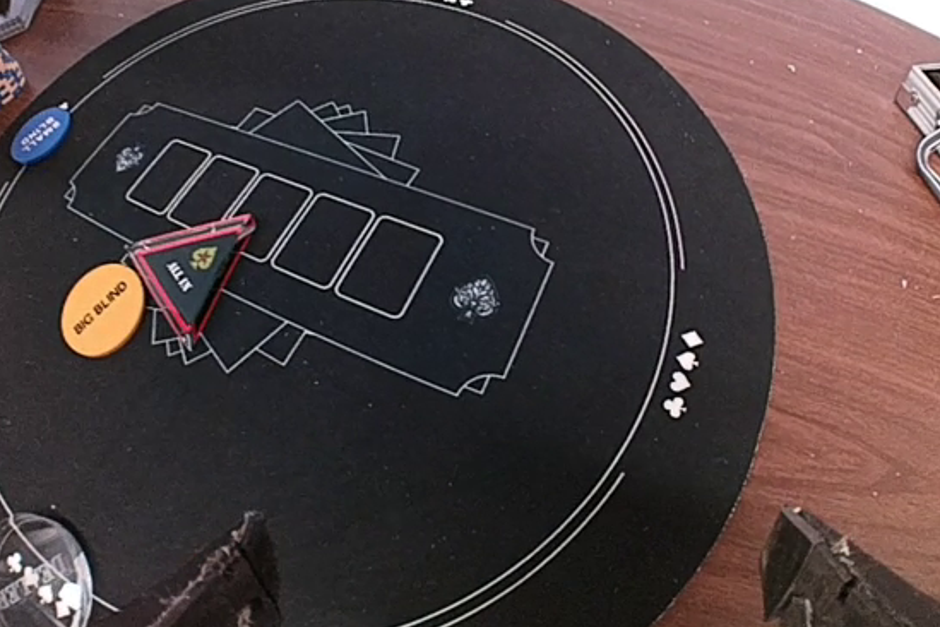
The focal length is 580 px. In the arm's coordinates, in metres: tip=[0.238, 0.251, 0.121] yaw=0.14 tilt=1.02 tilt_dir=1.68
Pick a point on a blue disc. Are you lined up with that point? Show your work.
Blue disc: pixel (38, 139)
Spot straight below the gripper: (515, 581)
Gap right in the image: about -0.306 m
Gap up in the image: about 0.215 m
Image right, in the arm's axes = (cos(yaw), sin(yaw)) = (cos(0.14), sin(0.14)) = (0.990, 0.140)
Image up, in the arm's axes = (-sin(yaw), cos(yaw)) = (-0.140, 0.990)
Move = gap right * image right + gap up * image up = -0.306 * (0.990, 0.140) + 0.215 * (-0.140, 0.990) = (-0.333, 0.170) m
Goal = tip + move = (0.238, 0.251) + (-0.333, 0.170) = (-0.095, 0.421) m
Distance to move = sqrt((-0.333)^2 + 0.170^2) = 0.374 m
Lined up (within 0.02 m)? 0.374 >= 0.02, so no
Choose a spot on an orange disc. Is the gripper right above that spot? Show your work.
Orange disc: pixel (103, 307)
Spot straight below the gripper: (515, 581)
Gap right in the image: about -0.194 m
Gap up in the image: about 0.101 m
Image right, in the arm's axes = (cos(yaw), sin(yaw)) = (cos(0.14), sin(0.14)) = (0.990, 0.140)
Image up, in the arm's axes = (-sin(yaw), cos(yaw)) = (-0.140, 0.990)
Move = gap right * image right + gap up * image up = -0.194 * (0.990, 0.140) + 0.101 * (-0.140, 0.990) = (-0.206, 0.073) m
Goal = tip + move = (0.238, 0.251) + (-0.206, 0.073) = (0.032, 0.324) m
Distance to move = sqrt((-0.206)^2 + 0.073^2) = 0.219 m
Lined up (within 0.02 m)? 0.219 >= 0.02, so no
